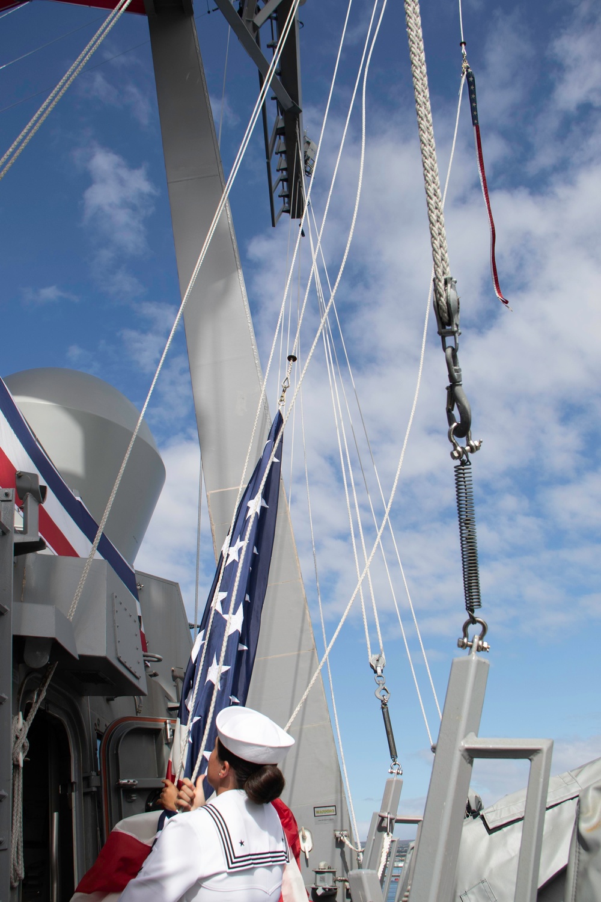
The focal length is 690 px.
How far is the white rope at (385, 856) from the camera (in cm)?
444.9
